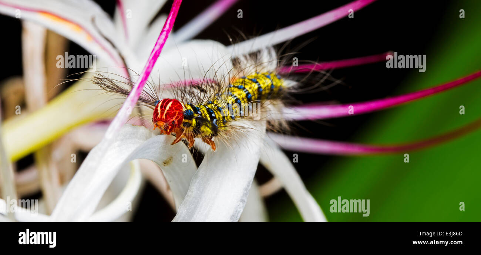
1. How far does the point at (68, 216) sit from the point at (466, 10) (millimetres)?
124 mm.
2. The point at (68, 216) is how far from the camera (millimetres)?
95 mm.
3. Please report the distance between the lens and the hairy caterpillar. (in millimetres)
114 mm.
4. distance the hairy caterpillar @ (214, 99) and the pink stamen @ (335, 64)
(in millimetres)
40 mm.
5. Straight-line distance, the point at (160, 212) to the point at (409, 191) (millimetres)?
58 mm.
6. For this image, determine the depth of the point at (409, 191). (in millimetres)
155 mm.
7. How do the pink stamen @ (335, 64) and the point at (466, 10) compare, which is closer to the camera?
The pink stamen @ (335, 64).
